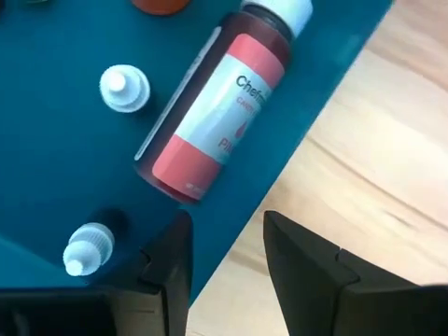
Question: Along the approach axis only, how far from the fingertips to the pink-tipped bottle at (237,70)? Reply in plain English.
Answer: The remaining forward travel before the fingers are even with the pink-tipped bottle at (237,70) is 2.4 cm.

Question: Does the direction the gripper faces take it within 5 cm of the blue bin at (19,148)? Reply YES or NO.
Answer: NO

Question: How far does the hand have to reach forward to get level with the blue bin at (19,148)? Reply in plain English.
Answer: Counting only the direction the gripper points, the blue bin at (19,148) is ahead of the jaw tips by 4.8 cm.

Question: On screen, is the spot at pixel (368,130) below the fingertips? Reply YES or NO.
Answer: NO.

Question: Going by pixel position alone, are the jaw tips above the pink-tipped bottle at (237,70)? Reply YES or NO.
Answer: NO.

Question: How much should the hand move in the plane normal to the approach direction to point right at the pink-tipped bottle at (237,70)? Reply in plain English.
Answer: The in-plane displacement from the gripper axis to the pink-tipped bottle at (237,70) amounts to 0.4 cm right and 5.1 cm up.

